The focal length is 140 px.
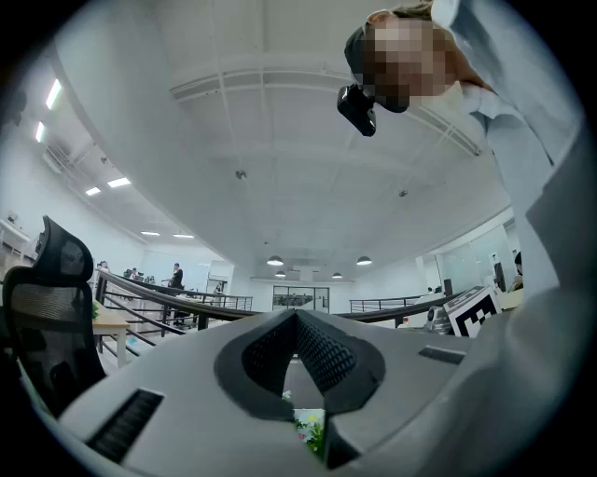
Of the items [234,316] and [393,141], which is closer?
[234,316]

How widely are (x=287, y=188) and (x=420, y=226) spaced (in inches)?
158.51

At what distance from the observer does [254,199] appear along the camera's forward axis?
3688mm

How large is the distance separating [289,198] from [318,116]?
2.124 m

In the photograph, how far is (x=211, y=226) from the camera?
3.004m

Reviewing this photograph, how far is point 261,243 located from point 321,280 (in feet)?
10.897

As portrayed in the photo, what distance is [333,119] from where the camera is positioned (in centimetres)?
184.4

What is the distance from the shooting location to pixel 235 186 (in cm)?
324.7

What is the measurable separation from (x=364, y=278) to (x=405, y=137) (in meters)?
6.153

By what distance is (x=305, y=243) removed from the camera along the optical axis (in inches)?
238.07

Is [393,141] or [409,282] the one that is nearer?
[393,141]

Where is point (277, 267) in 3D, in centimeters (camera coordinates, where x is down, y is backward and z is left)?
(146.2, -678.7, 107.3)

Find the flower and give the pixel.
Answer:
(312, 429)

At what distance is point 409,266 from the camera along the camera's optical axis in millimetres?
4242

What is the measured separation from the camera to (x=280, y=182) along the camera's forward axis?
314.9 centimetres

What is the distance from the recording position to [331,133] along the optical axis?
2077mm

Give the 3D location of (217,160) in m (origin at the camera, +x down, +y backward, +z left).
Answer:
(-1.632, -2.503, 1.711)

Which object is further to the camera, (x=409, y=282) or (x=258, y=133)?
(x=409, y=282)
